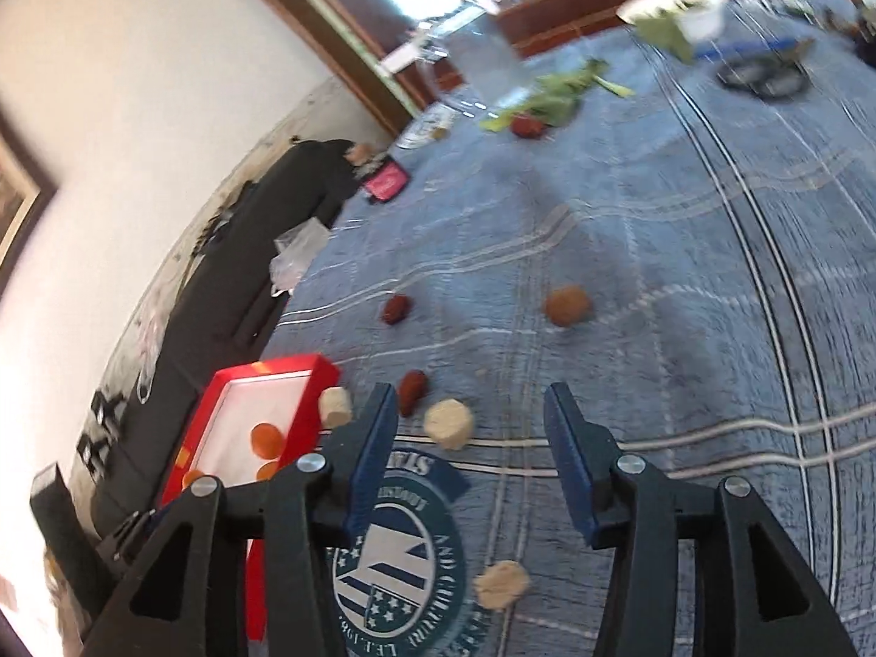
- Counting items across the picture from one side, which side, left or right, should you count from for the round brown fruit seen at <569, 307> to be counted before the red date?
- Right
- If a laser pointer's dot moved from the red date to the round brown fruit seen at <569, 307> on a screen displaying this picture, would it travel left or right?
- Right
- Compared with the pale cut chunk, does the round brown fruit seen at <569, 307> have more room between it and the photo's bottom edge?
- Yes
